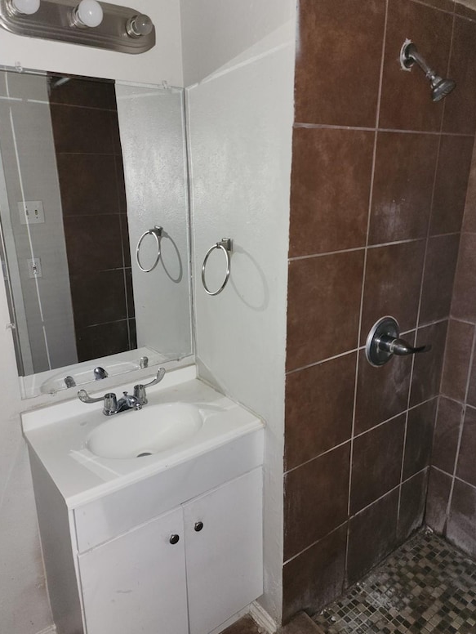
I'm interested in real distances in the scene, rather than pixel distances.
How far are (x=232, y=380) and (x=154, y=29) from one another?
108cm

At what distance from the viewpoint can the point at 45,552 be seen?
1452 millimetres

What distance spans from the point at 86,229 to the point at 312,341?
0.74 metres

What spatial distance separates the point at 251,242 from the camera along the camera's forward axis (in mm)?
1314

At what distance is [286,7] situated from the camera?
107 centimetres

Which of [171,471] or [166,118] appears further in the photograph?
[166,118]

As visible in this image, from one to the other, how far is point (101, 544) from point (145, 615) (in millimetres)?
300

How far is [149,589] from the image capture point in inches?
50.1

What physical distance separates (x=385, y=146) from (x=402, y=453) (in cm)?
107

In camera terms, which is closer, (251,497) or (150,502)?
(150,502)

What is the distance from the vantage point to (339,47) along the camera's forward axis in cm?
114

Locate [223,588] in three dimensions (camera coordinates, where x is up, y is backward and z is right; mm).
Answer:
(-838, -1458, -45)

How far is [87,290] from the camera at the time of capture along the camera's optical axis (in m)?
1.46

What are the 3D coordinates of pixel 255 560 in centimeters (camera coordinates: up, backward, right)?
(-78, -152, 6)

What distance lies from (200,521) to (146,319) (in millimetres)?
653

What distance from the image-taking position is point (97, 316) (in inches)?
58.6

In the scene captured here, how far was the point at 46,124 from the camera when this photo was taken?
1299mm

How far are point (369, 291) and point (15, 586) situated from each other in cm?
140

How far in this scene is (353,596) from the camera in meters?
1.65

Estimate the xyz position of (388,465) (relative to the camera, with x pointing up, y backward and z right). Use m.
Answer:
(-0.52, -1.67, 0.53)
